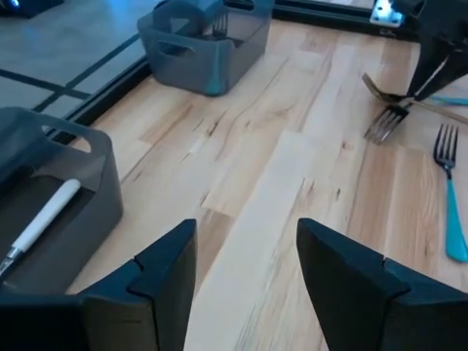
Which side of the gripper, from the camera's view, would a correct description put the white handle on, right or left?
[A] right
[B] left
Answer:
B
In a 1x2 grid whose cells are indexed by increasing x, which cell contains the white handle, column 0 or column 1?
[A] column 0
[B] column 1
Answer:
A
